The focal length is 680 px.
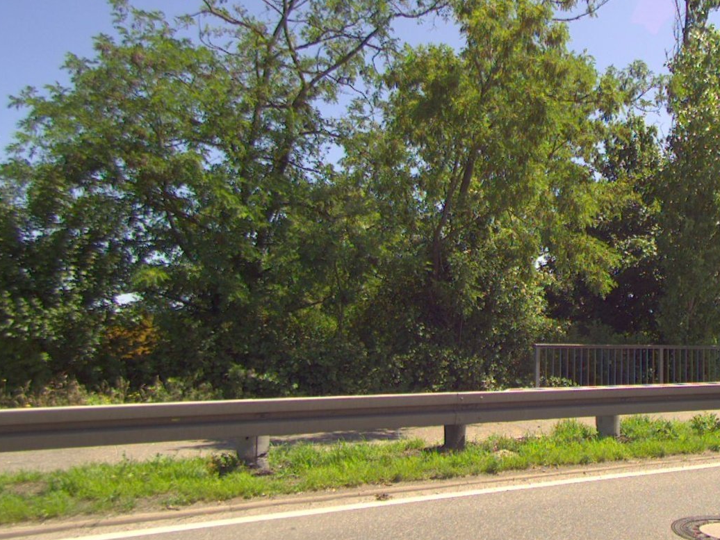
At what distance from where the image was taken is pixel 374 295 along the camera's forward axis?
38.9ft

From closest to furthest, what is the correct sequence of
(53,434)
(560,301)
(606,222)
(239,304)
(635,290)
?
(53,434) → (239,304) → (635,290) → (606,222) → (560,301)

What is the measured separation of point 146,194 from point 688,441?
874cm

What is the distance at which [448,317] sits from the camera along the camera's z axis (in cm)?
1165

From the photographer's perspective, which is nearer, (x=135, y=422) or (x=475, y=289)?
(x=135, y=422)

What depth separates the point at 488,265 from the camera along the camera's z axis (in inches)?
453

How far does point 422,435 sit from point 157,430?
346cm

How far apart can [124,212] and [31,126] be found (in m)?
1.94

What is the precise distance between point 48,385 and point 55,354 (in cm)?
43

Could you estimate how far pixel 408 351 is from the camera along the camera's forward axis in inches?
440

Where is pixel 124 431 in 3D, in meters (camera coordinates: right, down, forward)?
(-1.78, 1.21, 5.62)

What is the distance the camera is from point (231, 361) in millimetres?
9580

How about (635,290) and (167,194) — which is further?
(635,290)

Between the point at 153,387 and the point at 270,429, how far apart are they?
3.71 m

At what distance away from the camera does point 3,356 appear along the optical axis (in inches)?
369

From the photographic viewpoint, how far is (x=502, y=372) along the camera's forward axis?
37.7ft

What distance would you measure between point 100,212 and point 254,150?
114 inches

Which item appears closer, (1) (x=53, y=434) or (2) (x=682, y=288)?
(1) (x=53, y=434)

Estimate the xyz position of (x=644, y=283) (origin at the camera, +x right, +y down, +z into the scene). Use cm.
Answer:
(682, 30, 1558)

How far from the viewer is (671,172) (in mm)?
11383

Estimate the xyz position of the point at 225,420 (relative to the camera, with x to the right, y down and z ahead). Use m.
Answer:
(-1.09, 1.20, 5.91)

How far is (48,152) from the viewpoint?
31.9 feet

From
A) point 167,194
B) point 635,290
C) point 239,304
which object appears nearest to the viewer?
point 239,304
